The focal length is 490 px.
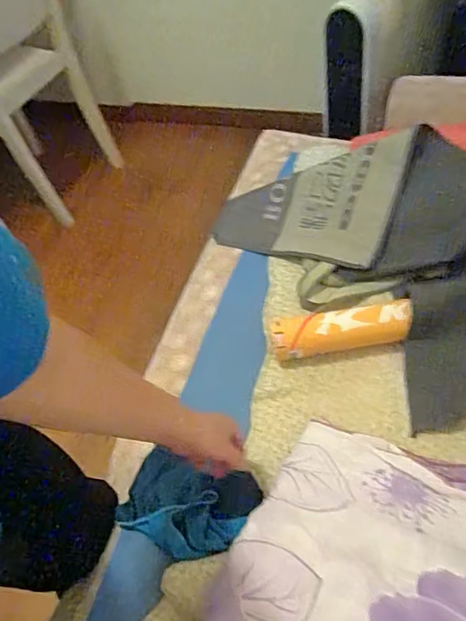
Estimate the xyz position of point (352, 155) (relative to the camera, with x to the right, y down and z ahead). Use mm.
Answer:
(252, -315, 1003)

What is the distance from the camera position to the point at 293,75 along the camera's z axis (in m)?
1.743

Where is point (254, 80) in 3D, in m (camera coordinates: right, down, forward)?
(0.094, -0.830, 1.839)

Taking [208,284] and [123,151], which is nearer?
[208,284]

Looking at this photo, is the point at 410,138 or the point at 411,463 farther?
the point at 410,138

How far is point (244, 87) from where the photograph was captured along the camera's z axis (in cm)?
188.1

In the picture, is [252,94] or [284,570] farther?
[252,94]

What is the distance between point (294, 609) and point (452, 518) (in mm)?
221

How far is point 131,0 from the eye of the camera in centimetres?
161.7

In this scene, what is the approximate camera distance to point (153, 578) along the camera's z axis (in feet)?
2.075

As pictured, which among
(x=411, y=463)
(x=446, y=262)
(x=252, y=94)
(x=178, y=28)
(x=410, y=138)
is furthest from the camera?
(x=252, y=94)

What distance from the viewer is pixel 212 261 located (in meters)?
0.998

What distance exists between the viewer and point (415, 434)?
0.710 metres

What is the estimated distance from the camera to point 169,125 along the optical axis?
6.936 ft

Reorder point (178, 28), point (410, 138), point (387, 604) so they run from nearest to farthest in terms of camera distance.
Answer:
point (387, 604), point (410, 138), point (178, 28)

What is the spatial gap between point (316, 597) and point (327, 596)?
0.012m

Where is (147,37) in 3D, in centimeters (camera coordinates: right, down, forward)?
(-27.1, -91.1, 174.6)

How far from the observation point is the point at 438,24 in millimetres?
1344

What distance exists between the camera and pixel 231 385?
1008mm

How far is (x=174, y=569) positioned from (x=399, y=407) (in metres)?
0.400

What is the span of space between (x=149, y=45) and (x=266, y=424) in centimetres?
152.7

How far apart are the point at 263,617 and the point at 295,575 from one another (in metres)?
0.055

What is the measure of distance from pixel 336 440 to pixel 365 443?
0.042 metres
